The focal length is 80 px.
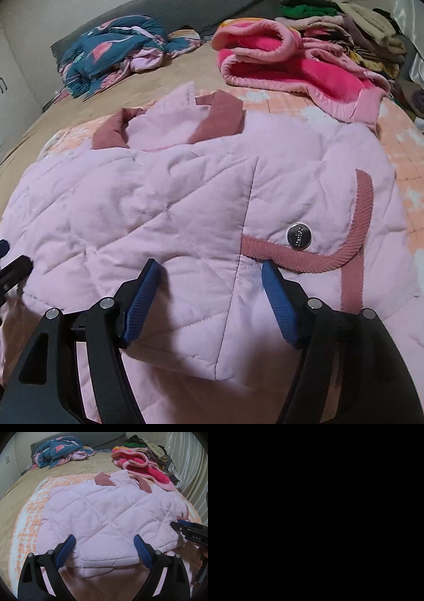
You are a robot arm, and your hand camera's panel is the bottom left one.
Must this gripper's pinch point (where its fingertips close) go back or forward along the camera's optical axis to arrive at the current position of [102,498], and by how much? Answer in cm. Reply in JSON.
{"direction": "forward", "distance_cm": 2.1}

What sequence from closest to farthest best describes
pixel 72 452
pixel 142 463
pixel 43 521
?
pixel 43 521
pixel 142 463
pixel 72 452

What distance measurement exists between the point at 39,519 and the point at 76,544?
0.203 meters

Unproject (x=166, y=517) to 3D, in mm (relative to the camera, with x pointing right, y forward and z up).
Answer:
(137, 137, -7)

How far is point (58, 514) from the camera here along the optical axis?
4.97 inches

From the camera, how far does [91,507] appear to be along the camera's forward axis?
0.137 m

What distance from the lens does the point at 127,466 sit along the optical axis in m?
0.468

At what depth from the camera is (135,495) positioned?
164 mm

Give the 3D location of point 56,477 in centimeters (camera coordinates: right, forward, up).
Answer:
(-31.3, 42.0, 24.9)

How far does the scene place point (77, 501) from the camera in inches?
5.73

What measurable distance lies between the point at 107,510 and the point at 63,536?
81 mm

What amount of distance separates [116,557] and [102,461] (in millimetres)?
780

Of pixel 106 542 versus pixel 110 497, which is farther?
pixel 110 497

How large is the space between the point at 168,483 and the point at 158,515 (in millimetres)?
396

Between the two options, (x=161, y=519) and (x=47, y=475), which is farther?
(x=47, y=475)

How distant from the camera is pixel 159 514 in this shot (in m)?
0.136

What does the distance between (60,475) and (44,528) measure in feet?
1.539

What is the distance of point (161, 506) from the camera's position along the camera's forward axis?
151 millimetres

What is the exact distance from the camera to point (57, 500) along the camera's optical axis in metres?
0.150

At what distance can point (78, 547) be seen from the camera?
3.77 inches

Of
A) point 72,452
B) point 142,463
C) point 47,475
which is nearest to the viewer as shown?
point 142,463

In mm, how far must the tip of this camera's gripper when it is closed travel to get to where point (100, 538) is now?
28

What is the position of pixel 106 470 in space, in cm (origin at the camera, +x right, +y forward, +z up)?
(1.4, 47.7, 29.4)

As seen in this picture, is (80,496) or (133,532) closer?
(133,532)

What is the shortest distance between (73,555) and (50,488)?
14.46 inches

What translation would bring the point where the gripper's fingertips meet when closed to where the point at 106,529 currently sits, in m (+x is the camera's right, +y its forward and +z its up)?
(0.003, -0.018, 0.014)

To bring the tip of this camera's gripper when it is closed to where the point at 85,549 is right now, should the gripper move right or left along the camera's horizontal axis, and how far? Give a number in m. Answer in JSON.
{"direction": "left", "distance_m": 0.024}
